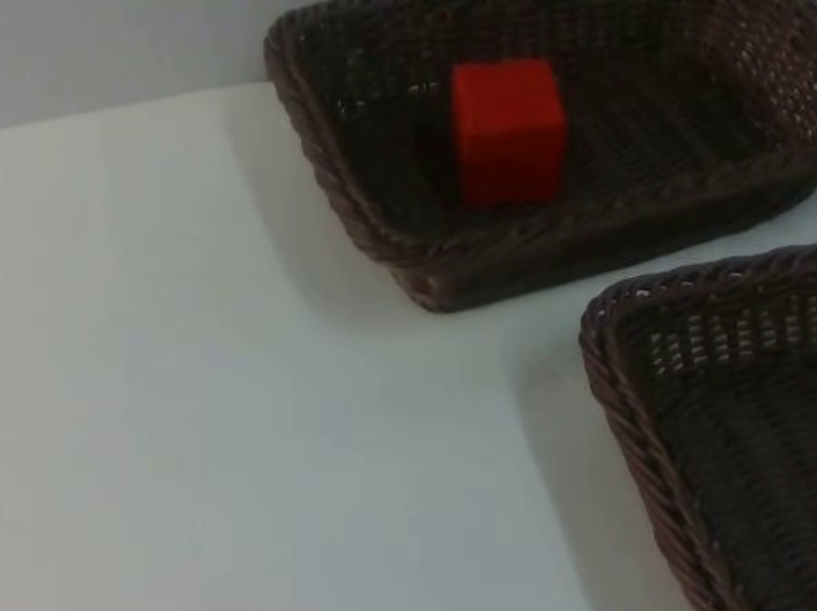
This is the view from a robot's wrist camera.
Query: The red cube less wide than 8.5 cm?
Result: yes
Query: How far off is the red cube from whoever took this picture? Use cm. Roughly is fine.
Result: 54
